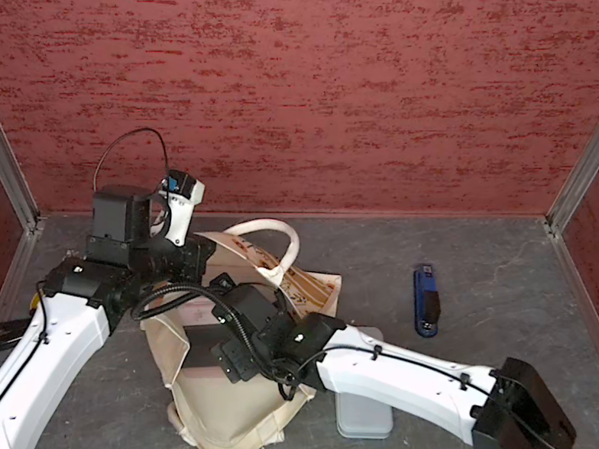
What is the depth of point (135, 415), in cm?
94.1
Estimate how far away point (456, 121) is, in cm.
107.2
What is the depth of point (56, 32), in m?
0.941
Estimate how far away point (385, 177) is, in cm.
117.9
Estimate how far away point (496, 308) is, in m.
1.080
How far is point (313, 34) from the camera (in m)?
0.927
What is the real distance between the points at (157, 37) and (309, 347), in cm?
62.3
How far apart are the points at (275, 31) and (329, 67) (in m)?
0.116
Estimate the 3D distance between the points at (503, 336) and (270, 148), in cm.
58.0
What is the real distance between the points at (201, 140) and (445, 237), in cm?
55.9
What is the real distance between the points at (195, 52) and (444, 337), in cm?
68.6
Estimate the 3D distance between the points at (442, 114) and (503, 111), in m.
0.114
